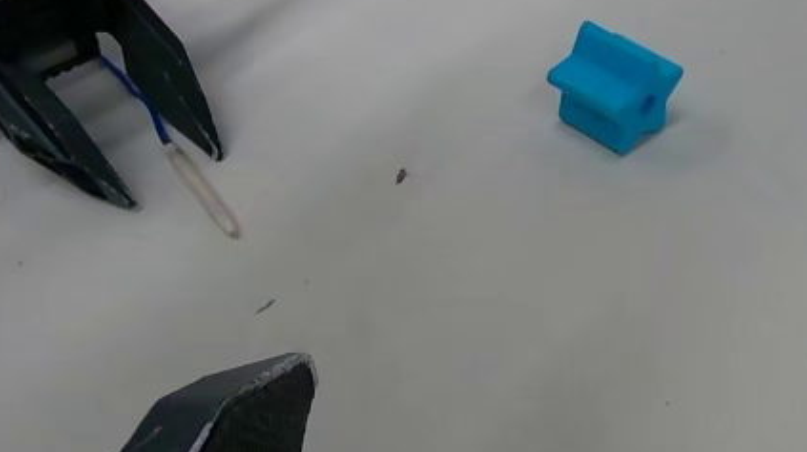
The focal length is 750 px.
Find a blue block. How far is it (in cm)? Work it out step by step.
Position in the image: (615, 82)
Opposite edges: (562, 62), (666, 119)
Size in pixels = √((666 − 562)² + (119 − 62)²) = 119 px
True size ≈ 3.9 cm
Depth = focal length × true size ÷ size in pixels = 750 × 3.9 ÷ 119 = 24.6 cm
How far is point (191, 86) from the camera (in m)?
0.253
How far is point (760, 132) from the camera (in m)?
0.246
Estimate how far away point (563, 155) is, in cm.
24.4
